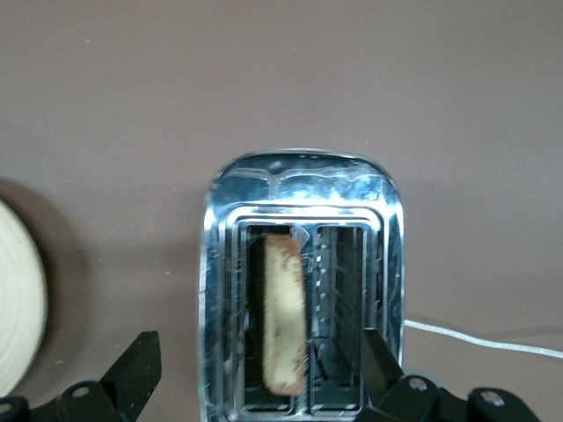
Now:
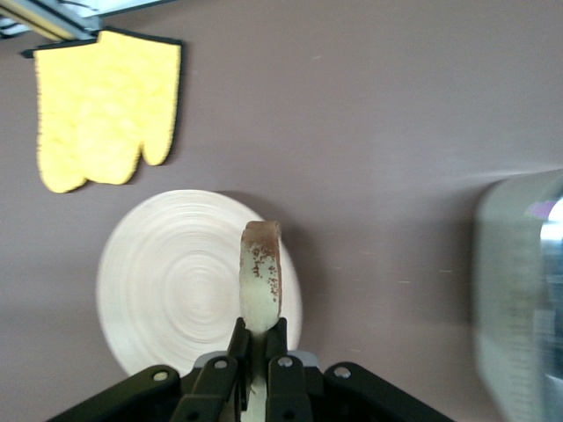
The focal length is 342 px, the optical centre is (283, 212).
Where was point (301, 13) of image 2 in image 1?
out of view
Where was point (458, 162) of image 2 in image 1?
[218, 158]
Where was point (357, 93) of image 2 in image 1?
[127, 83]
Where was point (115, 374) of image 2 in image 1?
out of view
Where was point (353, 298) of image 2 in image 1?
[115, 291]
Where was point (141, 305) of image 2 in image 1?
out of view
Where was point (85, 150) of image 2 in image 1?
out of view
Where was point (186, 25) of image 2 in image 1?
out of view
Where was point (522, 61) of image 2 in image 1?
[272, 73]
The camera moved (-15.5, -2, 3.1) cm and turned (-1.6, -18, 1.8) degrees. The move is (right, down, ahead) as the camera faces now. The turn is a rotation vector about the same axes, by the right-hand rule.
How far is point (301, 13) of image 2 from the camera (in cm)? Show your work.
Same point in image 1: out of view, so can't triangulate
Depth by eye ≈ 44.5 cm
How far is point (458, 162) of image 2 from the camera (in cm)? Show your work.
Same point in image 1: (218, 158)
Lens distortion: small
With the camera's turn undone = (218, 158) rotated by (1.6, 18, -1.8) degrees = (325, 149)
Disparity in x = 325 - 458 = -133 px
Pixels from centre = 325 - 283 = 42 px
Depth = (focal length * move right - pixels from centre * move ahead) / disparity = (342 * (-15.5) - 42 * 3.1) / (-133) = (-5301 - 130.2) / (-133) = -5431.2 / (-133) = 40.8 cm
